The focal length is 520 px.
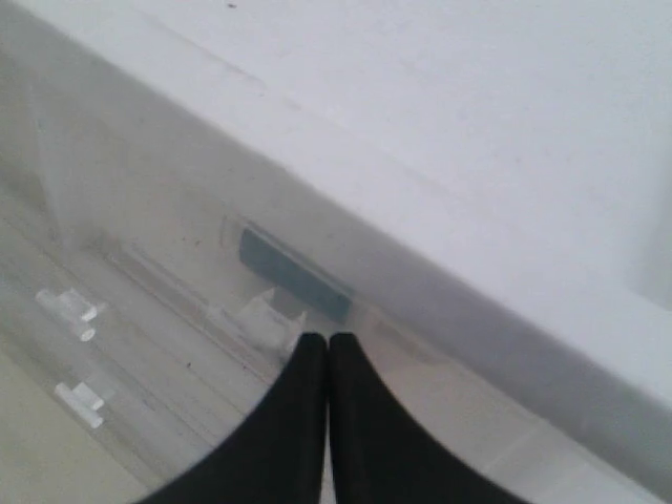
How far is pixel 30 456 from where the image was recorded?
24.8 centimetres

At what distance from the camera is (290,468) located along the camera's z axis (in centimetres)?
6.6

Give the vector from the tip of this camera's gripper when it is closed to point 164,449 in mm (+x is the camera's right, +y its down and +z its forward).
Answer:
(-81, 74, 132)

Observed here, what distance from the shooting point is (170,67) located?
0.10m

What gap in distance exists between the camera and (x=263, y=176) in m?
0.10

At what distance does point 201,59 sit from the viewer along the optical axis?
109 millimetres

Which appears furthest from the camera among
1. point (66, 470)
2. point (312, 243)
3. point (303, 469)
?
point (66, 470)

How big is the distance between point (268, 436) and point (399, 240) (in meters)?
0.04

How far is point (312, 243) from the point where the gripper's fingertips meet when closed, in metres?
0.04

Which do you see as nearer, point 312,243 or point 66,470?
point 312,243

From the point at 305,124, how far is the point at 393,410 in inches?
2.11

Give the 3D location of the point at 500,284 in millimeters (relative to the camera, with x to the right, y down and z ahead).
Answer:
(25, 8, 79)

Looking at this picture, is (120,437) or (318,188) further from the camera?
(120,437)

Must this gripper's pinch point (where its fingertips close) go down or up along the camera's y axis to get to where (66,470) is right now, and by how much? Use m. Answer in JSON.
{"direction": "down", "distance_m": 0.082}

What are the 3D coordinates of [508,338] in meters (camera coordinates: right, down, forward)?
(0.027, 0.017, 0.079)

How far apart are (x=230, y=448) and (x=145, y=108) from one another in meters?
0.07

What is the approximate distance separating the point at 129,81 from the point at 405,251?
6.5 centimetres

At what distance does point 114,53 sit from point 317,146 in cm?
4.7

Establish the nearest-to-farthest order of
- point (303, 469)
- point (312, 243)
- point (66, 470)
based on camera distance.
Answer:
1. point (303, 469)
2. point (312, 243)
3. point (66, 470)

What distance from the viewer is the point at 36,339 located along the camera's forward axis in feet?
0.91

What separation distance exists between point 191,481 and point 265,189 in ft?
0.17

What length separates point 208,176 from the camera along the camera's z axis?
0.10 metres

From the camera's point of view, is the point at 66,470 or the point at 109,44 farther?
the point at 66,470

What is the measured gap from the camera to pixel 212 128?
97 millimetres

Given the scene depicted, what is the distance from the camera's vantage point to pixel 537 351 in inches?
3.05

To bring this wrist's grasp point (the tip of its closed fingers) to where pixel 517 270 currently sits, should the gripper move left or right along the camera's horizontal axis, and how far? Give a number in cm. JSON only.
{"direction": "right", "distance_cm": 2.9}

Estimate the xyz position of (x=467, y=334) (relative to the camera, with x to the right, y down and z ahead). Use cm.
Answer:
(2.1, 1.7, 8.4)
